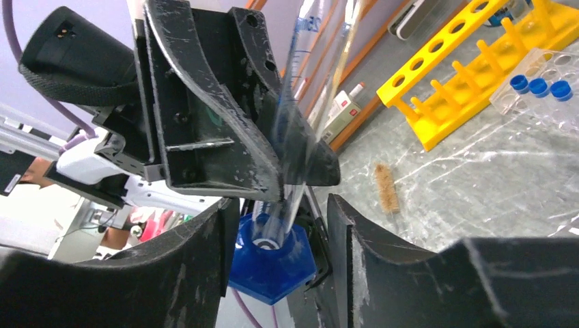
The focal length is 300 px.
**If the photo were mistakenly rotated 180 degrees and then flipped top-to-bottom, which side of centre would the blue cap at pixel (561, 91) be on, right or left?**
left

**To extend this photo's scene beyond the gripper, continuing away from the blue cap at pixel (561, 91), should I add canvas on the left or right edge?**
left

